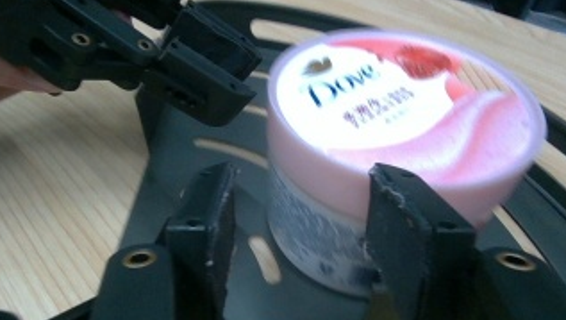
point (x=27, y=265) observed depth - 163 millimetres
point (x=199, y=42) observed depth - 172 millimetres
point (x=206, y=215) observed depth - 81 millimetres
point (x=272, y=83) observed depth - 133 millimetres
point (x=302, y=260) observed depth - 159 millimetres
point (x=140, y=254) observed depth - 72 millimetres
